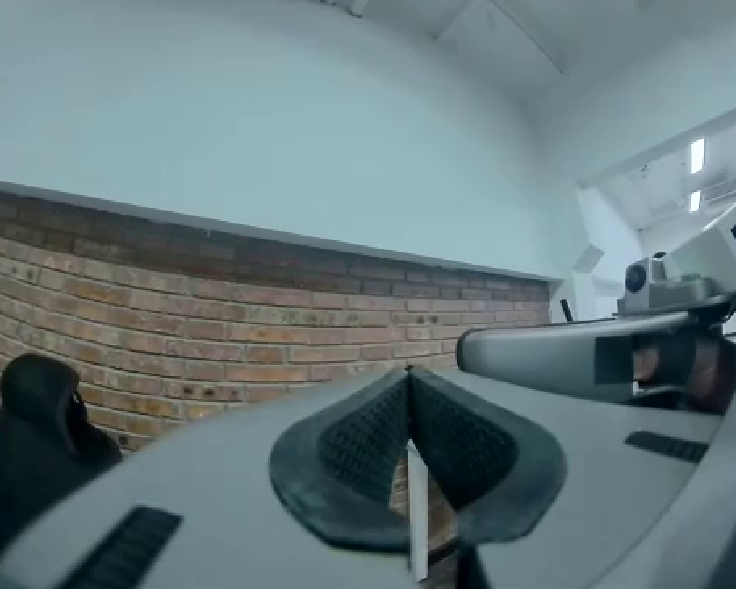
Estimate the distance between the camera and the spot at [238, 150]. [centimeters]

60.0 cm

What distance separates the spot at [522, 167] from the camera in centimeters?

126.1 cm

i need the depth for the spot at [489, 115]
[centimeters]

119.6 cm

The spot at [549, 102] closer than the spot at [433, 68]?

No

